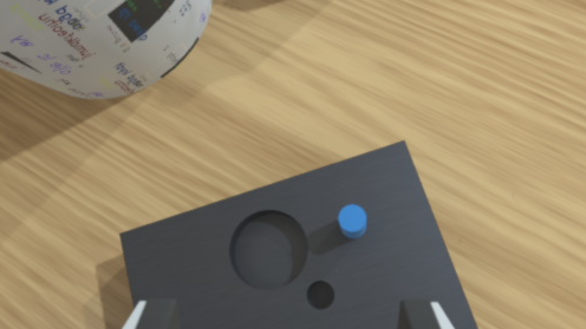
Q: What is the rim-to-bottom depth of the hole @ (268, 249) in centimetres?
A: 1.3
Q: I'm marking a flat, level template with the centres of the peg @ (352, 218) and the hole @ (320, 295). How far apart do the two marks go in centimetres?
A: 4.2
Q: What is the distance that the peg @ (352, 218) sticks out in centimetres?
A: 2.5
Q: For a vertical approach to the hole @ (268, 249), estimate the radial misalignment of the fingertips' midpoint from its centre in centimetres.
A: 4.9
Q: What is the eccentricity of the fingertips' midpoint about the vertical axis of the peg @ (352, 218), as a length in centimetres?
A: 5.3
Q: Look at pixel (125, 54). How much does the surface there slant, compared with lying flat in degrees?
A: 81
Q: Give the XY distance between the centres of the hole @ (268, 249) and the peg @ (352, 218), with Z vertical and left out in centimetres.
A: 5.0
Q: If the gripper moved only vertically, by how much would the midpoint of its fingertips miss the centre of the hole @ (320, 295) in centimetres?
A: 1.2
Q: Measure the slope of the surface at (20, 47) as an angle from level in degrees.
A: 83
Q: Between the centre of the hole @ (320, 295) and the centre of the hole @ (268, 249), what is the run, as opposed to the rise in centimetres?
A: 3.9
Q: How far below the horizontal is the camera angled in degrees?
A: 72
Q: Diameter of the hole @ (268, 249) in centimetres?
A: 4.6
